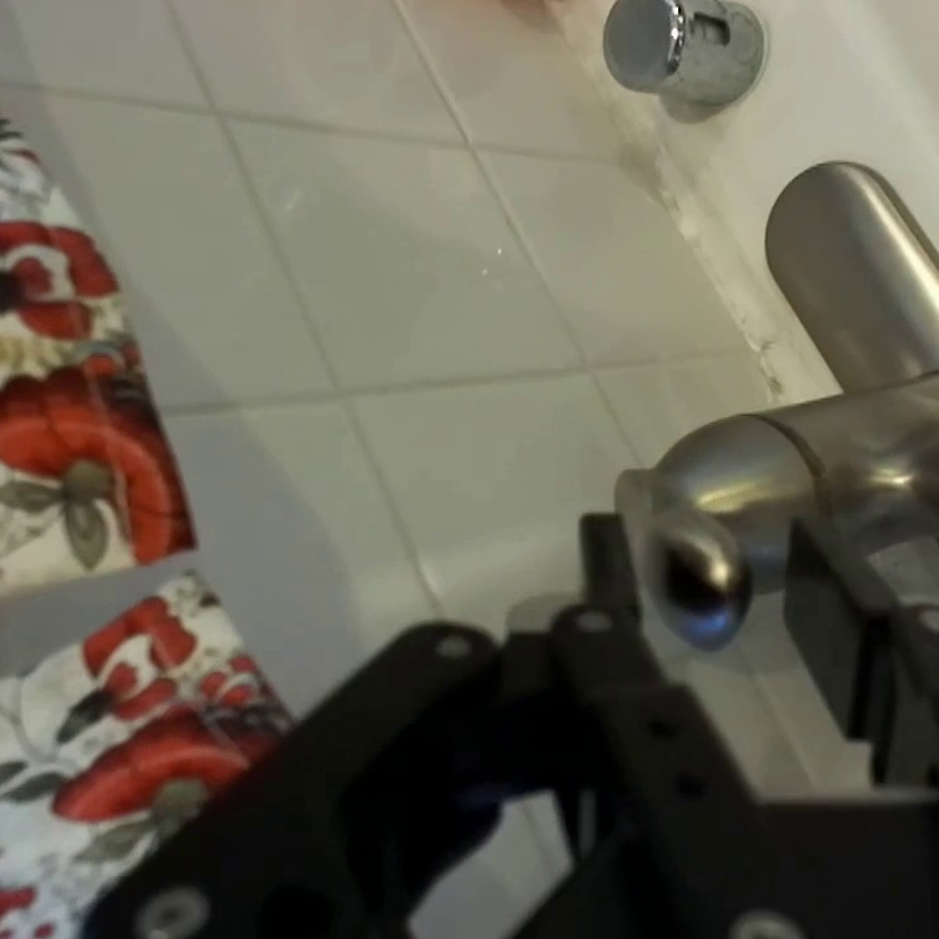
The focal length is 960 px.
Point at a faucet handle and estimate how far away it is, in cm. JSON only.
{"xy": [682, 43], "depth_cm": 38.9}
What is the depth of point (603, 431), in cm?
34.9
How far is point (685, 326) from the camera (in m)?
0.42
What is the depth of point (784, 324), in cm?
43.2
